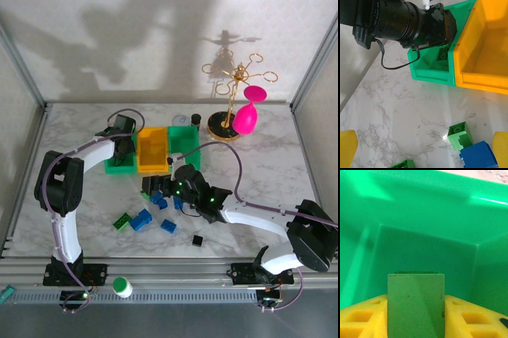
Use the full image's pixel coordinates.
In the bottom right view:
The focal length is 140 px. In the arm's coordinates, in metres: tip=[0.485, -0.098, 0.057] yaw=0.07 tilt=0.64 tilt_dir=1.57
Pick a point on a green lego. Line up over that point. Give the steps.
Green lego: pixel (415, 313)
Going straight down, the gripper lands at: (416, 302)
Error right in the image ≈ -0.001 m
Error up in the image ≈ -0.003 m
Image right, in the arm's axes = (cos(yaw), sin(yaw)) = (cos(0.07), sin(0.07)) = (0.998, 0.070)
Image up, in the arm's axes = (-sin(yaw), cos(yaw)) = (-0.070, 0.998)
Move = error right * image right + error up * image up = -0.001 * (0.998, 0.070) + (-0.003) * (-0.070, 0.998) = (-0.001, -0.003) m
New position = tip + move = (0.485, -0.098) + (-0.001, -0.003) = (0.484, -0.101) m
Length of the move = sqrt((-0.001)^2 + (-0.003)^2) = 0.003 m
Lined up before the move (within 0.02 m)? 0.003 < 0.02, so yes
